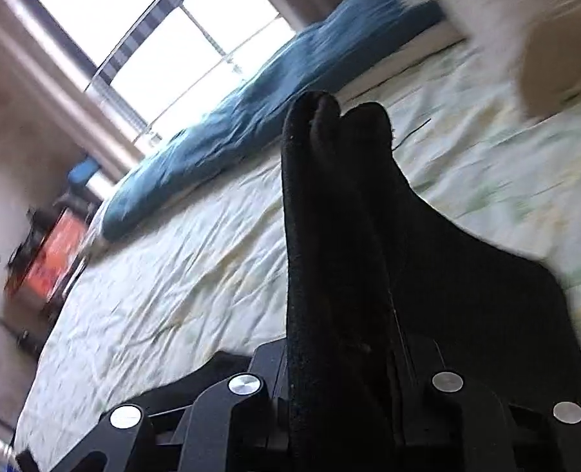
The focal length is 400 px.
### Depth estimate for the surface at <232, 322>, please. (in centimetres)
~55.4cm

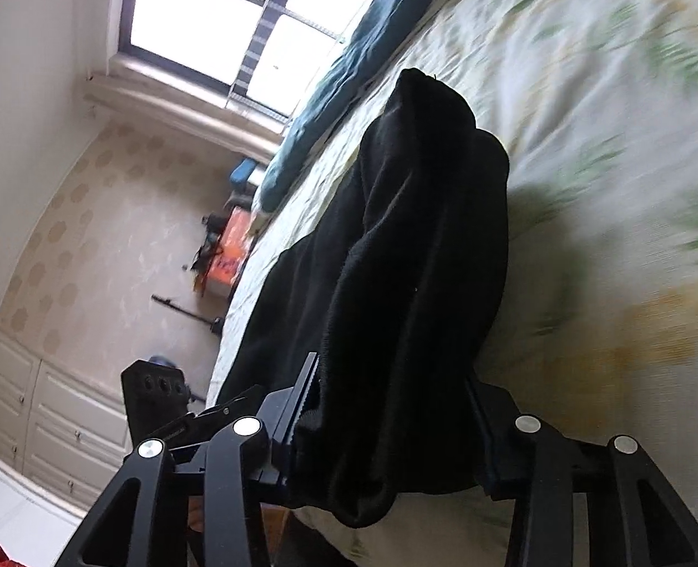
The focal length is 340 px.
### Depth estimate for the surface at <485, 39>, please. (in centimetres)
~27.1cm

